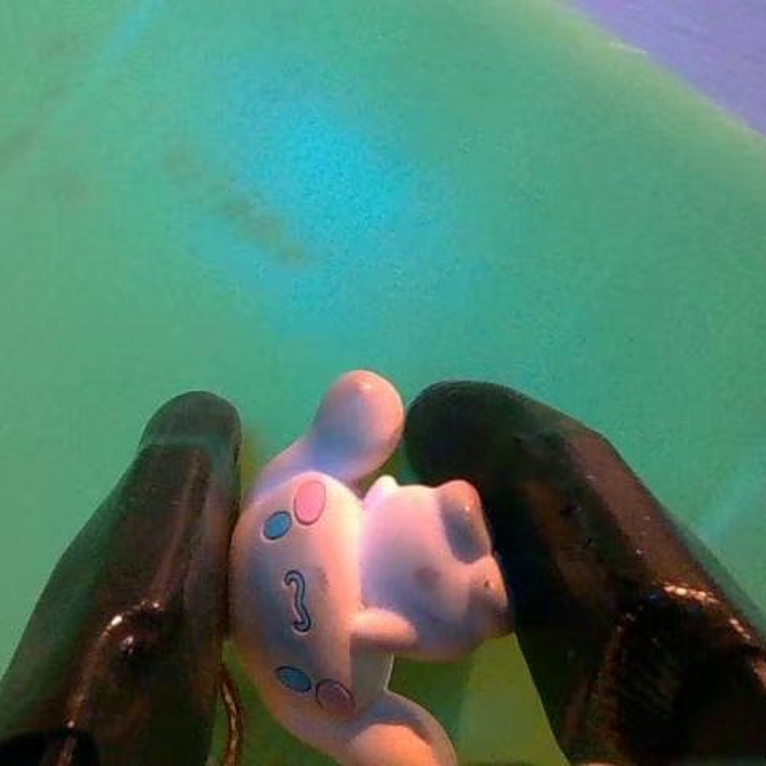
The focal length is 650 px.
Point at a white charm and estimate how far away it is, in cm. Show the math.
Pixel: (361, 584)
Opposite edges: (239, 523), (507, 627)
Size in the image = sqrt((507 - 239)**2 + (627 - 523)**2) = 287 px
Physical size ~ 3.5 cm
Distance = focal length * physical size / size in the image = 650 * 3.5 / 287 = 7.9 cm
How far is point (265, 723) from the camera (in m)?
0.096
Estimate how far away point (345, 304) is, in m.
0.115
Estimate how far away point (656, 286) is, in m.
0.109
